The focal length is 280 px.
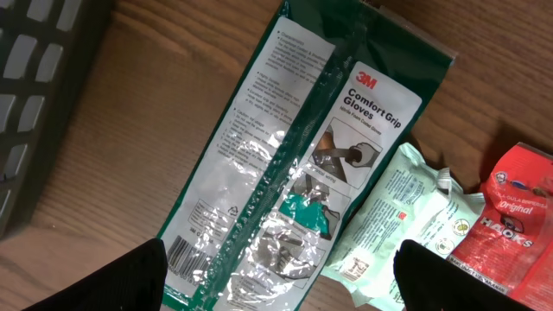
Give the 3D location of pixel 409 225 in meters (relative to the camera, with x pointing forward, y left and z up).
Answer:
(0.214, -0.100, -0.054)

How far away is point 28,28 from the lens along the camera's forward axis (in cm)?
15.6

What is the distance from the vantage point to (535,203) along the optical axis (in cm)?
20.4

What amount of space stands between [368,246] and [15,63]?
26.2 cm

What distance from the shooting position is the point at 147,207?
24.7 cm

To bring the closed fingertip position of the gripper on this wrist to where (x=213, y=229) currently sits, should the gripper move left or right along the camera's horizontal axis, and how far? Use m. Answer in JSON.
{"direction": "left", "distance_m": 0.053}

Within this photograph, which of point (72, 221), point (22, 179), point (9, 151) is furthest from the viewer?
point (72, 221)

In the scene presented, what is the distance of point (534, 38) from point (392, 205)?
0.563ft

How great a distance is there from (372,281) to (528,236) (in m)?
0.116

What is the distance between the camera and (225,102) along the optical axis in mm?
233

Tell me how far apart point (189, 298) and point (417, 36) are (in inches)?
11.23

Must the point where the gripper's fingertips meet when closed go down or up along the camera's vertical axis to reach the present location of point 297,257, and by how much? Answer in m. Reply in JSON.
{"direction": "down", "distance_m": 0.049}

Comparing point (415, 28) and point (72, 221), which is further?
point (72, 221)

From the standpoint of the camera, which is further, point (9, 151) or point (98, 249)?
point (98, 249)

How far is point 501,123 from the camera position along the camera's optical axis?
226 millimetres

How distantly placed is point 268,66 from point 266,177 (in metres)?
0.086

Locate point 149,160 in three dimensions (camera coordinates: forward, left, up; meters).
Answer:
(0.242, 0.111, -0.004)

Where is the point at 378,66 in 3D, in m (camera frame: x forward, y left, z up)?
(0.214, -0.076, 0.068)

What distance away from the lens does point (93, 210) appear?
9.83 inches

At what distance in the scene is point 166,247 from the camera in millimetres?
238

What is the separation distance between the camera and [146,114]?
0.778 ft

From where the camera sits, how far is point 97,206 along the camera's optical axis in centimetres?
24.9

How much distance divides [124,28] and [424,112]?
255 millimetres

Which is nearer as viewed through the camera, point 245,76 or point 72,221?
point 245,76

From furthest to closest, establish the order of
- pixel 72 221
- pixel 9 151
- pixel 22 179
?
pixel 72 221 > pixel 22 179 > pixel 9 151

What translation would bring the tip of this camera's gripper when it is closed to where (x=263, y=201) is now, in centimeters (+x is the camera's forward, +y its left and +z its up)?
(13.0, 1.1, -0.3)

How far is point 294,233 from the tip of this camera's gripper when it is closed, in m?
0.135
